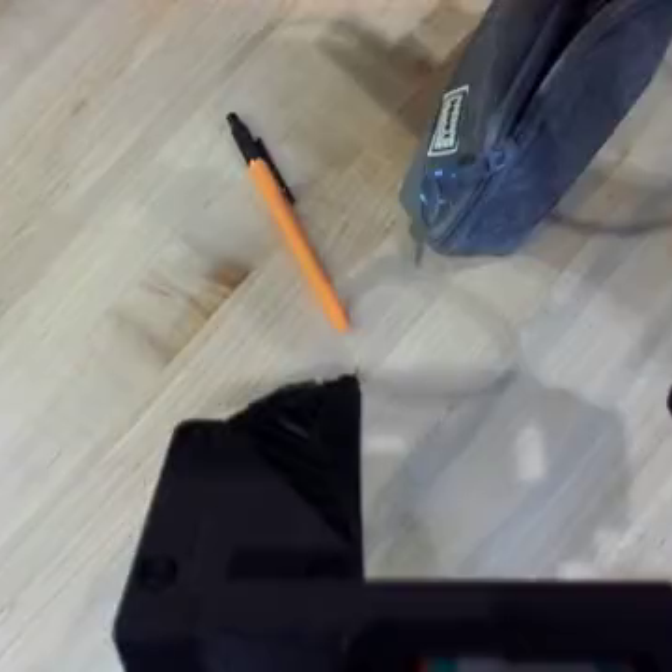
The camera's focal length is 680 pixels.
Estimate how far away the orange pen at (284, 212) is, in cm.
40.2
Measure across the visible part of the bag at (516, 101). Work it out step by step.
Real span ≈ 8.3 cm
Opposite edges: (458, 69), (599, 146)
Span in pixels = √((599 - 458)² + (146 - 69)²) = 161 px
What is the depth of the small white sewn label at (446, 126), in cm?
37.0
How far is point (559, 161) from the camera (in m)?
0.334
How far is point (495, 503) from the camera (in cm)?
37.9
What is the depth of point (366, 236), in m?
0.397
